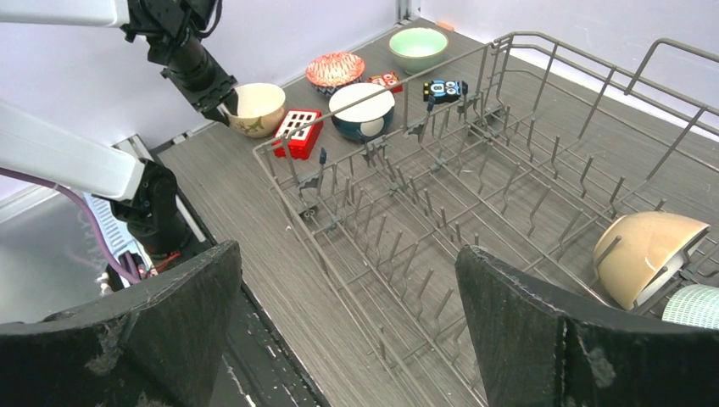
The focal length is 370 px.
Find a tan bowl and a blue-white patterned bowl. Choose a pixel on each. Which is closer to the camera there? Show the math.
Tan bowl: at (662, 235), depth: about 35.2 cm
Blue-white patterned bowl: at (363, 122), depth: about 59.9 cm
Compare the depths: 35.2 < 59.9
Closer to the camera: tan bowl
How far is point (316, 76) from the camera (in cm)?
70.7
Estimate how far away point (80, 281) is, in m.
0.537
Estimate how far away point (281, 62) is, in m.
0.853
